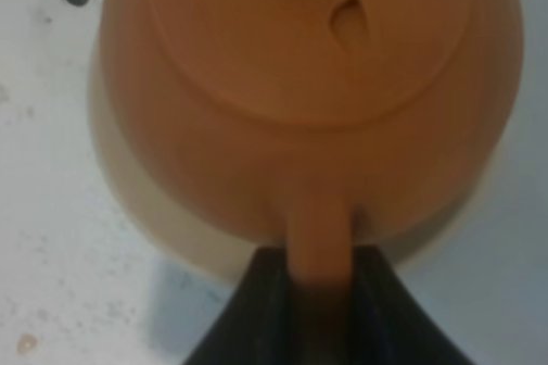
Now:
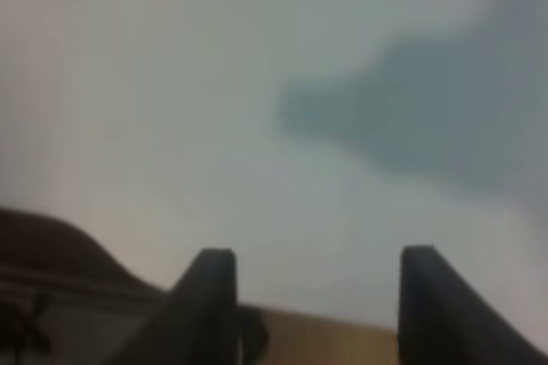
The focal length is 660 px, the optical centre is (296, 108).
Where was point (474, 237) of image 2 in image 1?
out of view
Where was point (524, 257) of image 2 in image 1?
out of view
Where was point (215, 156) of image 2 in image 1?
out of view
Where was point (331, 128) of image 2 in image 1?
out of view
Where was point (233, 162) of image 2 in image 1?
out of view
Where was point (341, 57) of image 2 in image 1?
out of view
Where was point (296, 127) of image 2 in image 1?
out of view
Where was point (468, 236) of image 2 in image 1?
out of view
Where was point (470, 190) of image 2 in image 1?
out of view
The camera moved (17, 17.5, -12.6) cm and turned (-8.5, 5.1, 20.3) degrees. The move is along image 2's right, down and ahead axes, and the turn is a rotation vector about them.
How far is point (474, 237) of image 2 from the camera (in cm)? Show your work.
In image 1: out of view, so can't triangulate
Estimated depth ≈ 30.6 cm
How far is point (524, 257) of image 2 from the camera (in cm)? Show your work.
In image 1: out of view, so can't triangulate
Estimated depth ≈ 30.6 cm
